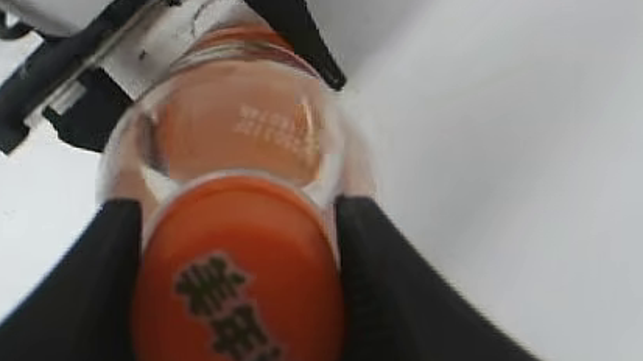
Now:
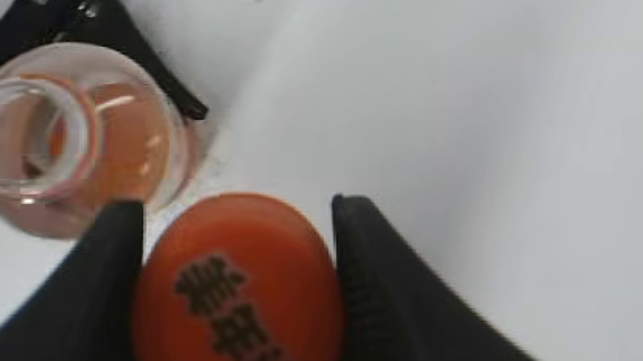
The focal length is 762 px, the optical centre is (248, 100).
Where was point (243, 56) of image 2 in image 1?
[395, 5]
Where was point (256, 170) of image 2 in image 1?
[376, 144]
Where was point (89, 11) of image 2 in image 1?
out of view
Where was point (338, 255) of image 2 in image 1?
on the gripper
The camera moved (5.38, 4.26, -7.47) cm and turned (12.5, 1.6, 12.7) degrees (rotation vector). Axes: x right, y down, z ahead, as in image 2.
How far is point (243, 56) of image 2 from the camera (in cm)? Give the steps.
Match in image 1: (395, 5)
Lens distortion: small
Without the rotation = (395, 5) rotated by (-12.5, -1.6, -12.7) degrees = (366, 143)
Parallax in x = 366 − 243 = 123 px
Pixels from centre = 366 − 248 = 118 px
Depth = (focal length × move right − pixels from centre × move ahead) / parallax = (762 × 5.38 − 118 × (-7.47)) / 123 = (4099.56 − (-881.46)) / 123 = 4981.02 / 123 = 40.5 cm
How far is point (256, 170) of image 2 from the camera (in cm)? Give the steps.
Match in image 1: (376, 144)
Lens distortion: small
Without the rotation = (376, 144) rotated by (-12.5, -1.6, -12.7) degrees = (384, 285)
Parallax in x = 384 − 256 = 128 px
Pixels from centre = 384 − 248 = 136 px
Depth = (focal length × move right − pixels from centre × move ahead) / parallax = (762 × 5.38 − 136 × (-7.47)) / 128 = (4099.56 − (-1015.92)) / 128 = 5115.48 / 128 = 40.0 cm
